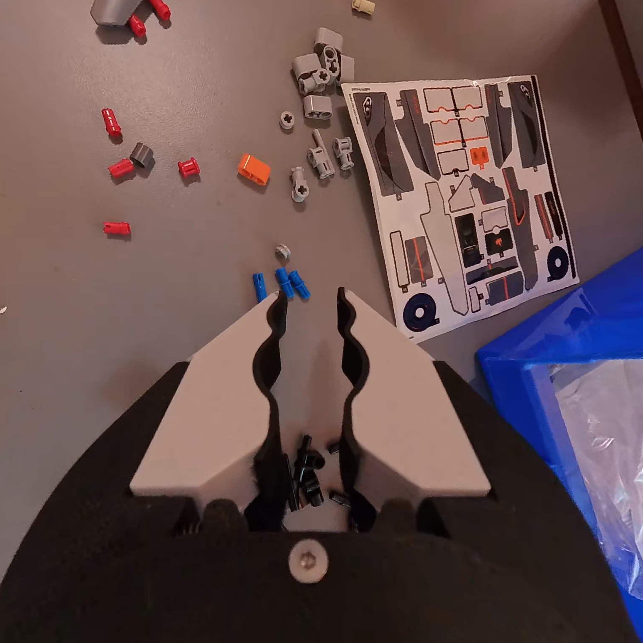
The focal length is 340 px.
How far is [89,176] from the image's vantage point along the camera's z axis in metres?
0.15

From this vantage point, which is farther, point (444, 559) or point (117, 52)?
point (117, 52)

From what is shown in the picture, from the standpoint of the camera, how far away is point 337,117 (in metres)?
0.19

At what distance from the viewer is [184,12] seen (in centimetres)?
16.3

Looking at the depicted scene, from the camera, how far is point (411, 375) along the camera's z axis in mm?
89

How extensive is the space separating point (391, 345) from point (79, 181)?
0.15m

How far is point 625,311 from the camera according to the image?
179 mm

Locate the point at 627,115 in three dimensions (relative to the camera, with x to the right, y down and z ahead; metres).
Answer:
(0.243, -0.164, 0.281)

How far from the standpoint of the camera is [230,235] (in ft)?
0.56

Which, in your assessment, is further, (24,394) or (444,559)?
(24,394)

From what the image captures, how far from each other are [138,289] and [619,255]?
348 millimetres

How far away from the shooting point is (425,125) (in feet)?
0.68

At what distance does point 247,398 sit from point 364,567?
43 mm

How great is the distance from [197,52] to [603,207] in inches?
11.90

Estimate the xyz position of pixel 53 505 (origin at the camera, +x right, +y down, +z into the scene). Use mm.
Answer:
(-47, 32, 58)

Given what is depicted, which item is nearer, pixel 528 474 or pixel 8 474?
pixel 528 474

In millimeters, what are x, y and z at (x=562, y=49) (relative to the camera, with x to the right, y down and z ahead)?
(174, -196, 254)

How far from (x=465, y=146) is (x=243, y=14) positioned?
0.476ft

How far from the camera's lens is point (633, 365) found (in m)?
0.20

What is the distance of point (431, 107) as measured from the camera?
0.683 ft

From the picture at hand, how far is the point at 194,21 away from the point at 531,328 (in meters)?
0.25
